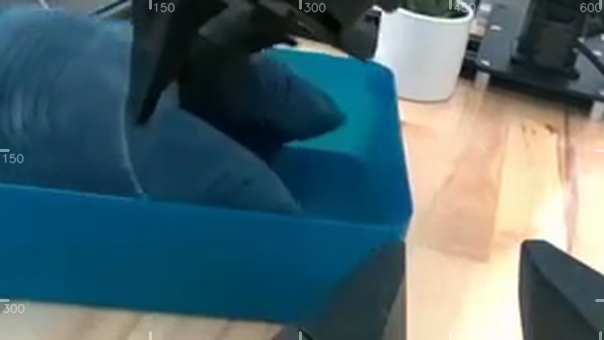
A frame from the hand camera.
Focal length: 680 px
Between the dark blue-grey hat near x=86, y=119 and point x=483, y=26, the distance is 43.6 cm.
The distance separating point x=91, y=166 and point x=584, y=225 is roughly 30.6 cm.
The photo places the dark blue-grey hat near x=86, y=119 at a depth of 31.8 cm.
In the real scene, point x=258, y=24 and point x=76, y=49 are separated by 8.2 cm, point to point.
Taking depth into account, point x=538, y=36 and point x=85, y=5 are 263.7 cm apart.
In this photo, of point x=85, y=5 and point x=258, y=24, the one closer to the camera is point x=258, y=24.
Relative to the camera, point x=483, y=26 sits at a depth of 64.0 cm.
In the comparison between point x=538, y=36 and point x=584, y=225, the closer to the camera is point x=584, y=225.
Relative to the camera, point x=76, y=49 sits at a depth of 32.4 cm.
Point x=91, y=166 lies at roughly 31.9 cm from the camera.
